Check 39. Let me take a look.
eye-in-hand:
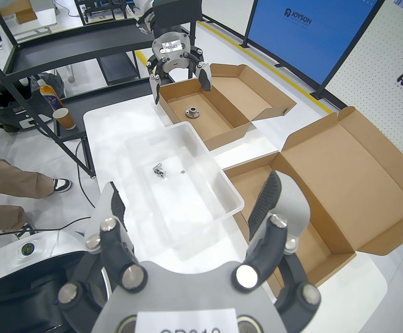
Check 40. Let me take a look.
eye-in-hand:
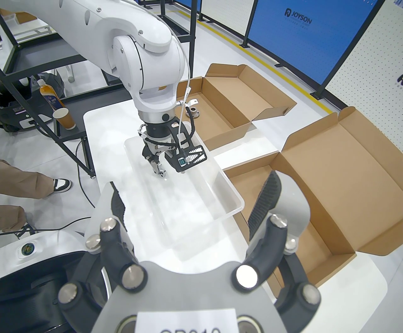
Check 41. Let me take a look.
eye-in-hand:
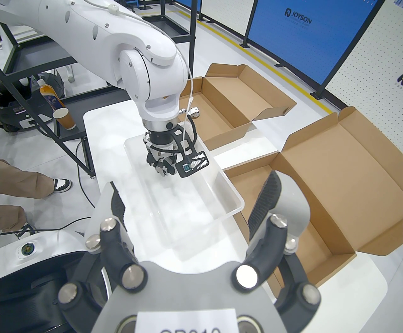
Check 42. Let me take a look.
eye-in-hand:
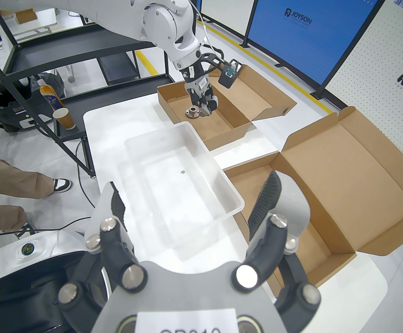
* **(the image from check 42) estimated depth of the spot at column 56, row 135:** 28.9 in
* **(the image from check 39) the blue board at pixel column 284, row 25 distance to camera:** 65.8 in
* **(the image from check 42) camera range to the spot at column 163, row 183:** 17.6 in
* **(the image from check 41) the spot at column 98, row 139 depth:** 20.1 in
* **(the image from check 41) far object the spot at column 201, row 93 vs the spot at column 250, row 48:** the spot at column 250, row 48
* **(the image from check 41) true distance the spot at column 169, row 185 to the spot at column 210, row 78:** 19.7 in
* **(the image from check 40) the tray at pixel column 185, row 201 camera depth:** 16.7 in
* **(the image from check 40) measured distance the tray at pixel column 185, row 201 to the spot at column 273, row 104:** 22.0 in
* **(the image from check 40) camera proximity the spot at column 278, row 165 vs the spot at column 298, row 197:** the spot at column 298, row 197
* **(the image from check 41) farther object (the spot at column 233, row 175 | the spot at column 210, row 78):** the spot at column 210, row 78
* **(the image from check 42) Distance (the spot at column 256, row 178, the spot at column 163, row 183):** 11.2 in
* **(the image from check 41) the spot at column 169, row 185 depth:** 17.5 in
